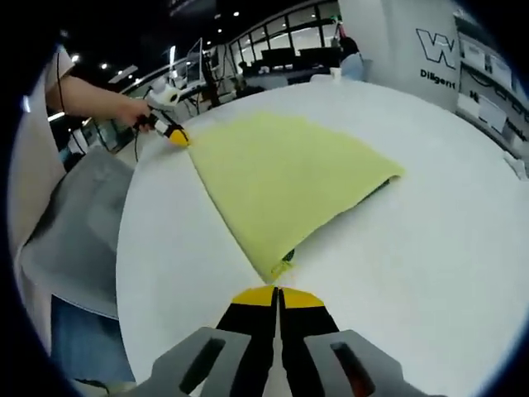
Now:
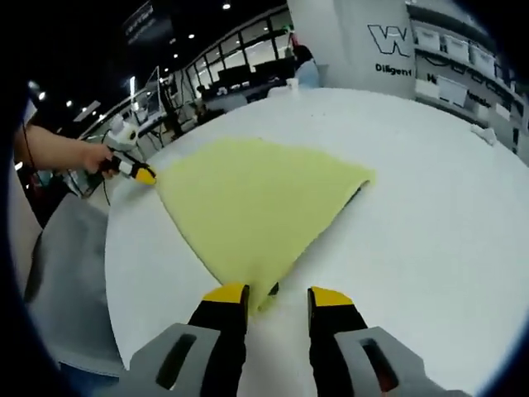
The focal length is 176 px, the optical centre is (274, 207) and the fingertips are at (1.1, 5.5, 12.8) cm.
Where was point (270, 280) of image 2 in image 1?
[287, 246]
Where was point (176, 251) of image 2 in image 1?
[199, 208]
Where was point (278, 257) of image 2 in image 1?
[298, 226]
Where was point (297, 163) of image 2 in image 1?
[329, 146]
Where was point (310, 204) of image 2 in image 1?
[336, 185]
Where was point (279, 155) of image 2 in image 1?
[313, 136]
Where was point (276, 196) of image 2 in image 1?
[303, 171]
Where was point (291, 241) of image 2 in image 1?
[314, 213]
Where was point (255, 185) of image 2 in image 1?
[285, 159]
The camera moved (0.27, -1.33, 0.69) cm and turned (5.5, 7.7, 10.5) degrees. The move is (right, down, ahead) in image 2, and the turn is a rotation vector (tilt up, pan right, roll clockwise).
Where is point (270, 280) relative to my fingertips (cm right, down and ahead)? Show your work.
Match in image 1: (287, 246)
Lens distortion: too large to triangulate
Estimated depth ≈ 13.0 cm
Right of the camera ≈ -0.3 cm
Down from the camera ≈ 5.8 cm
From the fingertips = (right, down, depth) − fingertips = (-0.3, 5.8, 13.0) − (1.1, 5.5, 12.8) = (-1.4, 0.3, 0.2) cm
Would closing now pinch that exact spot? yes
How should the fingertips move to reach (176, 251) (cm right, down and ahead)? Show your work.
Match in image 1: (199, 208)
Lens distortion: too large to triangulate
Estimated depth ≈ 18.2 cm
Right of the camera ≈ -11.7 cm
Down from the camera ≈ 5.3 cm
From the fingertips = (right, down, depth) − fingertips = (-11.7, 5.3, 18.2) − (1.1, 5.5, 12.8) = (-12.8, -0.2, 5.4) cm
Would closing now pinch that exact spot? no
